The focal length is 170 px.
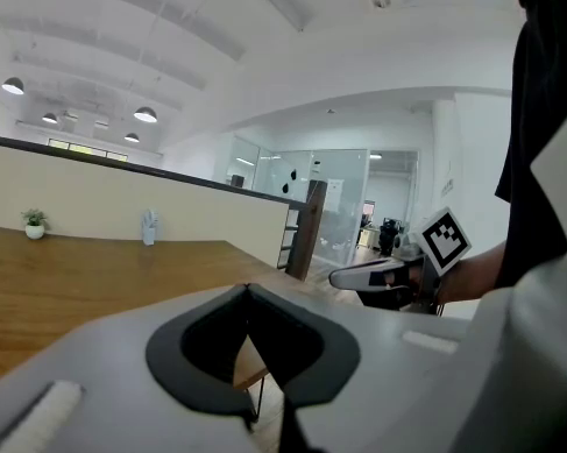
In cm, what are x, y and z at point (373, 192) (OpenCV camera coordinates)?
(218.4, -75.8, 411.2)

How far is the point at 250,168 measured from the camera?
413.6 cm

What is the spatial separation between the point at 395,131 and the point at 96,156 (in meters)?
3.894

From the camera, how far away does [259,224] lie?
103.5cm

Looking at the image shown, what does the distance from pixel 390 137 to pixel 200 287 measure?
12.171ft

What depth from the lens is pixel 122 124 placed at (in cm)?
328.8

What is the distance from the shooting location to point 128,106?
114.86 inches

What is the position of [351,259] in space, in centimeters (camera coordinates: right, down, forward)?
(133.4, 65.3, 349.9)

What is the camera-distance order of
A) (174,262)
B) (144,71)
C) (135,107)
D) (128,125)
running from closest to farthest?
(174,262), (144,71), (135,107), (128,125)

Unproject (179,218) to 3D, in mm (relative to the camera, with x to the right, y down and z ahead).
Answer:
(-419, -24, 636)

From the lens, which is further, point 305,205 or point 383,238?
point 383,238

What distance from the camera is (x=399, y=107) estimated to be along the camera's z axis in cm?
249.3

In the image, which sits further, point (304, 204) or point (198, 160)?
point (198, 160)

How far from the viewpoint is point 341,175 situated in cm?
355.1

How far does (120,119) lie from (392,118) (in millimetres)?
6933

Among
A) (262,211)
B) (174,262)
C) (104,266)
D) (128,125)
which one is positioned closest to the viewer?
(104,266)

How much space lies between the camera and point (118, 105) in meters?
2.747

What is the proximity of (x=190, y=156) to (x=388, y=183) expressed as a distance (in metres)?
4.799

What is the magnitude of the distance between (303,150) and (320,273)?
2730mm

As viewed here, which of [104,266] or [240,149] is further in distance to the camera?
[240,149]

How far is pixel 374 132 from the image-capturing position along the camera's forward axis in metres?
2.964

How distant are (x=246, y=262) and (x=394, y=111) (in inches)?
143.82

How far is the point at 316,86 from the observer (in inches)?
64.79
